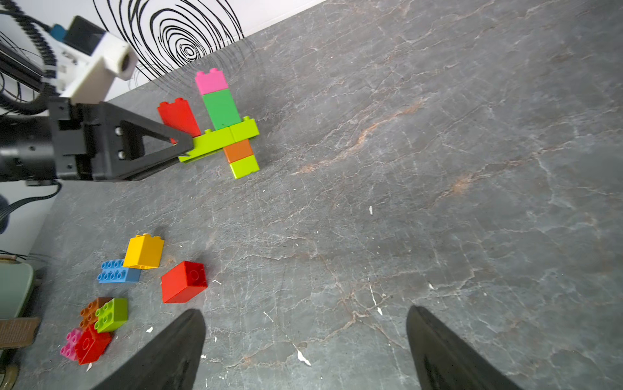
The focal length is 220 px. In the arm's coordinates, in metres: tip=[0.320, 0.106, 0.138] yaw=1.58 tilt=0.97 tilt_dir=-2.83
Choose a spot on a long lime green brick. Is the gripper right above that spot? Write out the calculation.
Long lime green brick: pixel (215, 142)
Where the gripper would land: (361, 312)
Error right in the picture ≈ -0.137 m
Error up in the picture ≈ 0.163 m
Picture right, in the arm's axes = (cos(yaw), sin(yaw)) = (cos(1.58), sin(1.58)) = (-0.009, 1.000)
Picture up, in the arm's axes = (-sin(yaw), cos(yaw)) = (-1.000, -0.009)
Move = error right × picture right + error up × picture up = -0.137 × (-0.009, 1.000) + 0.163 × (-1.000, -0.009) = (-0.162, -0.138) m
Target = tip + move = (0.320, 0.106) + (-0.162, -0.138) = (0.158, -0.032) m
Length of the move = √((-0.162)² + (-0.138)²) = 0.213 m
Lined up (within 0.02 m)? 0.213 ≥ 0.02, so no
